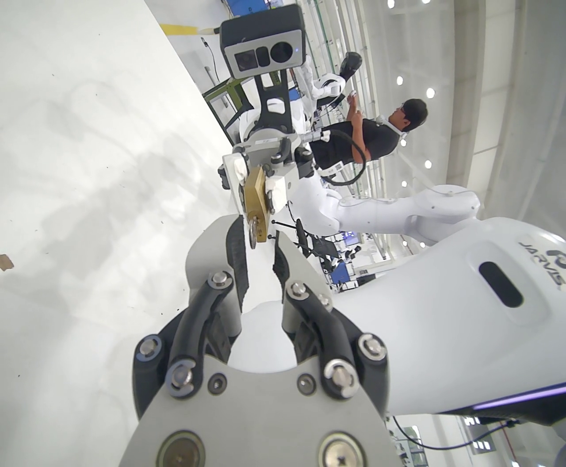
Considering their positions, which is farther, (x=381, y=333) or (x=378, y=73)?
(x=378, y=73)

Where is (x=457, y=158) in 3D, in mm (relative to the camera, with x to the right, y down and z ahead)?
(4086, -1683, 4338)

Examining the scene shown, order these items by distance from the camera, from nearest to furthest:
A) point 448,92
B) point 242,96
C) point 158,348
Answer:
point 158,348, point 242,96, point 448,92

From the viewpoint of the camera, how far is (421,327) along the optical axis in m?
0.294

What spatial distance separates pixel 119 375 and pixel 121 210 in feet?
0.563

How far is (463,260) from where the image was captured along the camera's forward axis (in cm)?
30.6

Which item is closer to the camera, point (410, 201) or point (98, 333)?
point (98, 333)

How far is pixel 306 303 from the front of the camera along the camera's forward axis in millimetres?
84

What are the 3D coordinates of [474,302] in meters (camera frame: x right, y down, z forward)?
(0.278, 0.089, 0.268)

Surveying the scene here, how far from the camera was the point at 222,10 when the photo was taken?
13.464ft

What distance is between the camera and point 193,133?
454mm

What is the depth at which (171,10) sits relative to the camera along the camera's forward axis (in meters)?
2.174

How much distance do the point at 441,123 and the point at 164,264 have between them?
19.474 feet

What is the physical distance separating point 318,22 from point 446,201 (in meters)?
5.661

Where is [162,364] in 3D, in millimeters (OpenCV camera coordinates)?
(-34, 42, 67)

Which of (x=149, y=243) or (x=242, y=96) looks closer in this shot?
(x=149, y=243)

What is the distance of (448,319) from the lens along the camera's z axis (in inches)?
10.95

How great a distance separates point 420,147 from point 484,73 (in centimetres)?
176.1

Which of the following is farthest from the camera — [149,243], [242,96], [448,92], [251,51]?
[448,92]

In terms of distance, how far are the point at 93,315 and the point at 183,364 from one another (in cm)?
18.1

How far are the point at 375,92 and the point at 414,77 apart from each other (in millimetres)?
815

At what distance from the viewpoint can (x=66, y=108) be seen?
8.19 inches

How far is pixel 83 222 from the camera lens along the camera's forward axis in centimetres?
19.8
